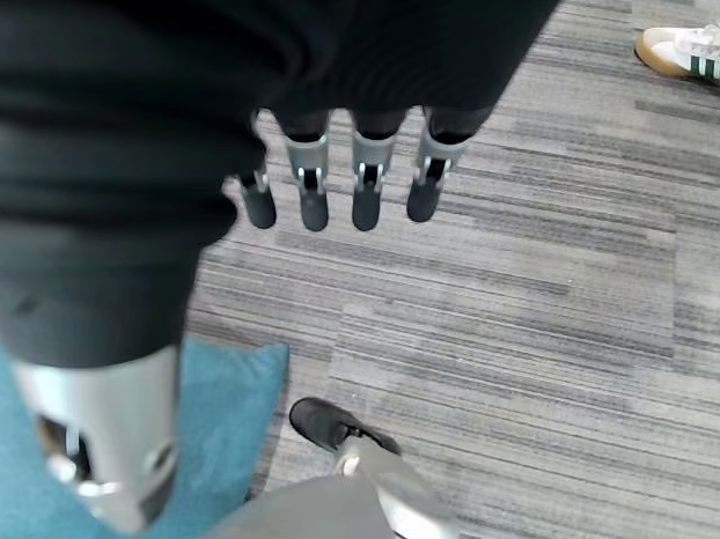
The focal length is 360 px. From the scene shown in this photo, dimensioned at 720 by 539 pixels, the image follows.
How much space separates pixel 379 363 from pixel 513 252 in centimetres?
28.1

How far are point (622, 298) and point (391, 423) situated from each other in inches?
15.80

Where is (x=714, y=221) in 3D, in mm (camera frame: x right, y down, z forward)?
(570, -76, 610)

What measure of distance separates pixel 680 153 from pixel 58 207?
856mm

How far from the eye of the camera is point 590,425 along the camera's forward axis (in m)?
0.525

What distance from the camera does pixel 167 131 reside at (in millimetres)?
50

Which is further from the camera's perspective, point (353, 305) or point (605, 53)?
point (605, 53)

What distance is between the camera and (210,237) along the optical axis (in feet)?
0.197

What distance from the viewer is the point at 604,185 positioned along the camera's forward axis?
24.91 inches

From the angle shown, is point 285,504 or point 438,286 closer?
point 285,504

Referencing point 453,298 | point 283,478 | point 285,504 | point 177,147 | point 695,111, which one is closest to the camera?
point 177,147

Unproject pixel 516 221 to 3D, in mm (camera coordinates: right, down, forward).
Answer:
(257, -78, 618)

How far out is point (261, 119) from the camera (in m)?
0.687

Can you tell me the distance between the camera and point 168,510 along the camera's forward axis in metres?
0.471

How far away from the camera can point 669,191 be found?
2.057 feet

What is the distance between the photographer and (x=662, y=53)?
681 millimetres

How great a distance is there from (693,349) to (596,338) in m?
0.139
